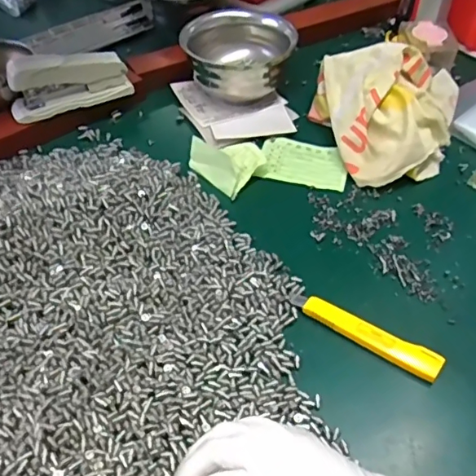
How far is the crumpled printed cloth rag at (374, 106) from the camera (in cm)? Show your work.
Edge pixels: (307, 115), (454, 115)
True size parallel to the image plane ≈ 14.9 cm
Apparent size = 454 - 307 = 147 px
Focal length ≈ 520 px
Depth = focal length · true size / apparent size = 520 · 14.9 / 147 = 52.7 cm
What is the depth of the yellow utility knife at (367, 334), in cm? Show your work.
Edge pixels: (290, 296), (441, 371)
True size parallel to the image plane ≈ 13.2 cm
Apparent size = √((441 - 290)² + (371 - 296)²) = 169 px
Depth = focal length · true size / apparent size = 520 · 13.2 / 169 = 40.6 cm
